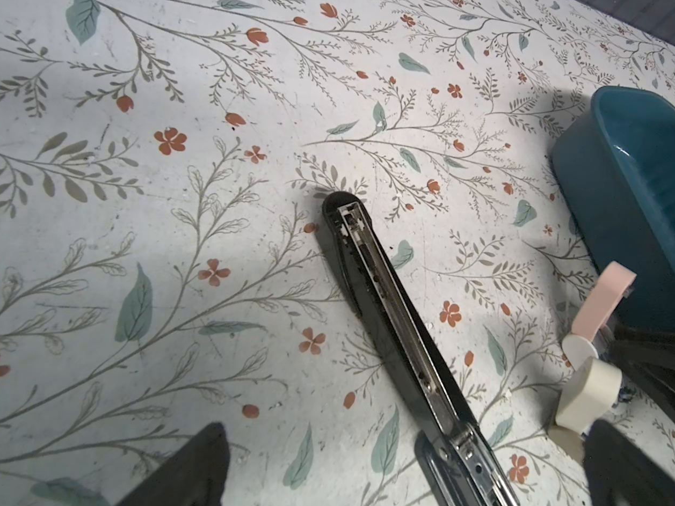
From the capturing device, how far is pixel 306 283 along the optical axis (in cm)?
22.1

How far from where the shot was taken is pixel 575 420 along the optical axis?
0.638 feet

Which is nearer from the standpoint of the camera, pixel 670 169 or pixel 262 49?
pixel 262 49

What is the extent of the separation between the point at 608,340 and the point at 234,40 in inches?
13.15

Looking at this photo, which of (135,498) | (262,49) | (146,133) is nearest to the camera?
(135,498)

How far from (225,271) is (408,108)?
18.9cm

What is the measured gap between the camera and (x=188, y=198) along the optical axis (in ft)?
0.724

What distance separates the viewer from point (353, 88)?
28.3 centimetres

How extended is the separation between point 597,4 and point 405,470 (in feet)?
2.375

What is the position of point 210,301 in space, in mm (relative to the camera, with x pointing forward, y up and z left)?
(205, -23, 63)

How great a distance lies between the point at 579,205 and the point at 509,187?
0.221 feet

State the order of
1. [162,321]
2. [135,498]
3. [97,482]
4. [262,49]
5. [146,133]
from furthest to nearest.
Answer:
1. [262,49]
2. [146,133]
3. [162,321]
4. [97,482]
5. [135,498]

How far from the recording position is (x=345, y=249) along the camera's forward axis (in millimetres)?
208

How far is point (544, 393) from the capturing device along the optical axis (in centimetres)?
23.4

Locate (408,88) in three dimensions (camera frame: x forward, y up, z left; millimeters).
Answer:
(301, 134, -63)

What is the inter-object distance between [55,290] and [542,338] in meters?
0.287

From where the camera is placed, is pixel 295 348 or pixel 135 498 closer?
pixel 135 498

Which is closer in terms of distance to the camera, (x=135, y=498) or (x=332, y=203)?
(x=135, y=498)

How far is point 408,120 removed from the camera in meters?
0.289

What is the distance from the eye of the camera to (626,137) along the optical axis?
0.343m

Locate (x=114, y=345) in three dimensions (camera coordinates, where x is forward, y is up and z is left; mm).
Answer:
(189, -39, 98)

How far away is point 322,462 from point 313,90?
0.227 meters

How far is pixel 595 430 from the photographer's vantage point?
81mm
